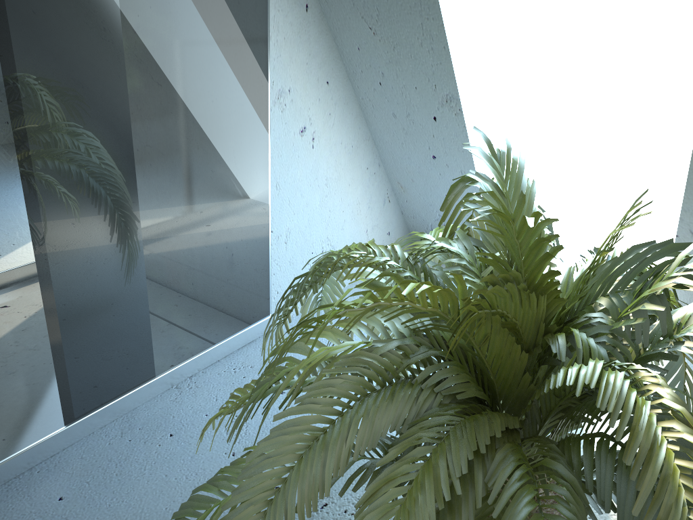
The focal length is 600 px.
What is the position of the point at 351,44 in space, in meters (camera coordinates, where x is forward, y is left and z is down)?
(1.93, -0.02, -0.69)

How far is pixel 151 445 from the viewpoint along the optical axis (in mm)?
1548

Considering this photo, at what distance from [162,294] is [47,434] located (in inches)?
17.3

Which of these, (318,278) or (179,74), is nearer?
(318,278)

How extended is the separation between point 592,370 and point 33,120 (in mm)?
1154

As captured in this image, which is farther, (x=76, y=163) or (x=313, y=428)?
(x=76, y=163)

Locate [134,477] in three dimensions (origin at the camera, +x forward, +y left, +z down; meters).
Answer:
(1.45, 0.51, 0.52)

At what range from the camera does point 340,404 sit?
0.85 m

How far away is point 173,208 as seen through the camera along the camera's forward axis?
1605mm

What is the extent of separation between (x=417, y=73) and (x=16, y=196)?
120cm

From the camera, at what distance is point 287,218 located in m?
2.01

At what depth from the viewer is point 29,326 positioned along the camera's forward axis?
1.36m

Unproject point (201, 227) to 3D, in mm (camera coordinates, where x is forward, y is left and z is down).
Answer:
(1705, 413, -91)

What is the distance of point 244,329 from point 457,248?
116 centimetres

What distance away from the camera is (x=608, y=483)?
0.74 metres

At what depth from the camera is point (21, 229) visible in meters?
1.28

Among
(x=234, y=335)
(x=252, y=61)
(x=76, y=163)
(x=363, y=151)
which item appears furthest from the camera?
(x=363, y=151)

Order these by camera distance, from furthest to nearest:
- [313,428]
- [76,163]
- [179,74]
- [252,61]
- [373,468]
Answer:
1. [252,61]
2. [179,74]
3. [76,163]
4. [373,468]
5. [313,428]

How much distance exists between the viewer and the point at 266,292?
2.03 metres

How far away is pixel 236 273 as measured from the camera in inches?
74.1

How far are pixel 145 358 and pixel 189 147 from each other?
1.94ft

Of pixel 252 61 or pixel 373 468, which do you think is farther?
pixel 252 61

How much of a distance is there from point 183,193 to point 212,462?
0.70 metres
